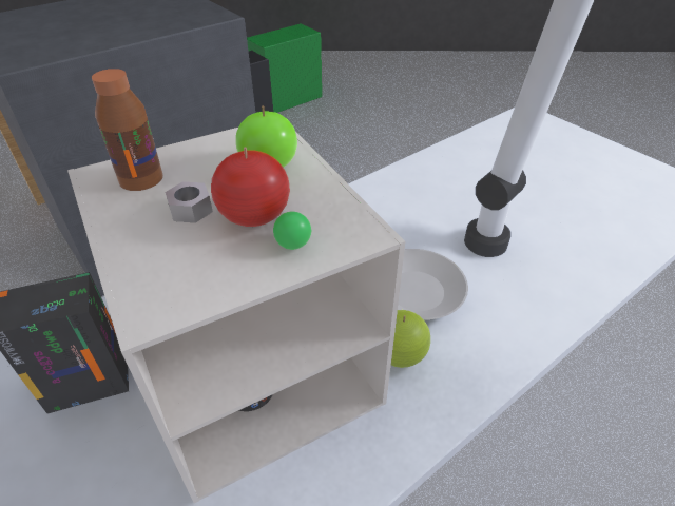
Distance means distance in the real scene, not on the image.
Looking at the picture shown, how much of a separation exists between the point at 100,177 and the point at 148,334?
241mm

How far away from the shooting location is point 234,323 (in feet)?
1.877

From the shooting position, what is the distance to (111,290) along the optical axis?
42.2cm

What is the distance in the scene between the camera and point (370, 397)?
25.80 inches

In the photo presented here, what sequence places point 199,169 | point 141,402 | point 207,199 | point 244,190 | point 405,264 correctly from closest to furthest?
1. point 244,190
2. point 207,199
3. point 199,169
4. point 141,402
5. point 405,264

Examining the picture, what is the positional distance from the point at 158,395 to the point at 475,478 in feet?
4.079

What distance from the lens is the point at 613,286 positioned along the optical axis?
0.811 m

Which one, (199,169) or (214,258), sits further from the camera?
(199,169)

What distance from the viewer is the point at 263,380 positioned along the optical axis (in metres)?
0.517

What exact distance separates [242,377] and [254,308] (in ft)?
0.310

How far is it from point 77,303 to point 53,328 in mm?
36

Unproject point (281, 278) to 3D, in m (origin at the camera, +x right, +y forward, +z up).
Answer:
(-0.048, 0.432, -0.022)

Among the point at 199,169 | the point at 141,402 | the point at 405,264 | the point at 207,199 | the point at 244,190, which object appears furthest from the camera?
the point at 405,264

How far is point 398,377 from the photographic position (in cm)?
68.5

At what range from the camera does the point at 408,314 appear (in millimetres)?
675

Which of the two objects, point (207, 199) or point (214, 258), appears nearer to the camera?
point (214, 258)

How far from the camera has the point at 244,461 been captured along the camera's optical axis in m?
0.594

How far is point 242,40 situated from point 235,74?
12.0cm

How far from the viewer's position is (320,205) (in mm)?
509

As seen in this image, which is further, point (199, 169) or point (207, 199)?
point (199, 169)

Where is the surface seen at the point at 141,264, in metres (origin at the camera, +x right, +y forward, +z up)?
(-0.173, 0.446, -0.010)

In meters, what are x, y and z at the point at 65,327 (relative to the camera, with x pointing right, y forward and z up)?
(-0.303, 0.564, -0.083)

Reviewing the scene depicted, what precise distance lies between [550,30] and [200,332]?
549mm
